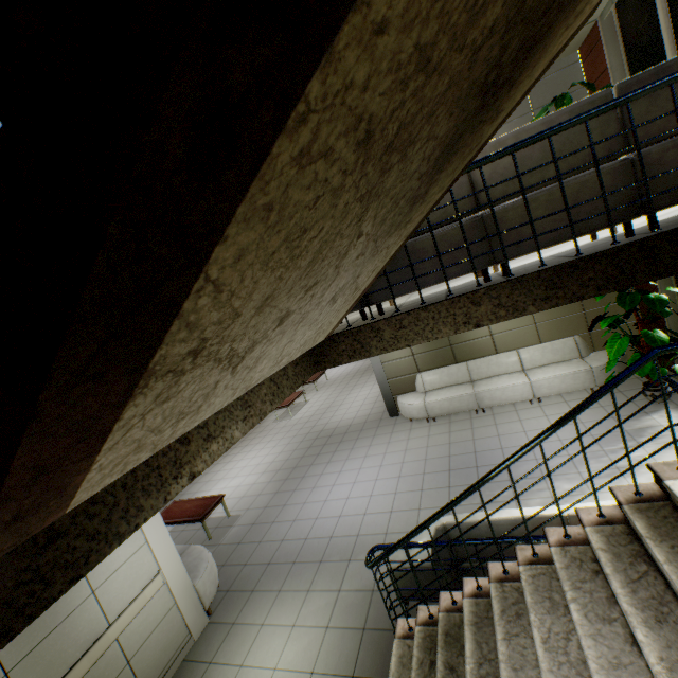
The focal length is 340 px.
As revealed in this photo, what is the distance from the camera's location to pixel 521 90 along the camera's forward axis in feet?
6.89

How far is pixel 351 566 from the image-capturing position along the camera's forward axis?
505 cm

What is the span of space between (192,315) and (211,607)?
20.7 feet

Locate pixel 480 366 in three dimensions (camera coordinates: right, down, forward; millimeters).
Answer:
(3575, 683, 8570)

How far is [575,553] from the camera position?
2.77m

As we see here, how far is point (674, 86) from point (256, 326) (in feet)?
11.0

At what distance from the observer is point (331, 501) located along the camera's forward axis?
6.82 m

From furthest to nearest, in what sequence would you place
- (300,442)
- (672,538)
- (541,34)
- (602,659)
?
(300,442) → (672,538) → (602,659) → (541,34)

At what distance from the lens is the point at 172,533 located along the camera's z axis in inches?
305

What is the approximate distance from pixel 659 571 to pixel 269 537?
5.79 meters

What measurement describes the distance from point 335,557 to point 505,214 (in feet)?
17.5

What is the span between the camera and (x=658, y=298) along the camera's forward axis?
564 cm

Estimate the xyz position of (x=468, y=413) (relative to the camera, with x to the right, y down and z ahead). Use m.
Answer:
(3.22, 1.85, 8.41)

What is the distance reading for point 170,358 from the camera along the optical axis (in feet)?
2.76

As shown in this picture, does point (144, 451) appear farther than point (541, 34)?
No

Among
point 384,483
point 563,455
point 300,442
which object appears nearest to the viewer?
point 563,455

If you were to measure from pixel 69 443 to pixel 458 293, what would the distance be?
2819 mm

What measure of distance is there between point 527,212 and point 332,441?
26.7ft

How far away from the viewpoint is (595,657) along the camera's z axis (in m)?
2.09

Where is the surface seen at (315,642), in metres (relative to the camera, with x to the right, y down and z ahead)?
(-0.29, 3.68, 4.11)

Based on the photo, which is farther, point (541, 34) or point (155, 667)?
point (155, 667)

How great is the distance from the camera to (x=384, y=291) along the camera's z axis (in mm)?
3301

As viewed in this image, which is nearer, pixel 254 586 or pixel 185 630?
pixel 185 630
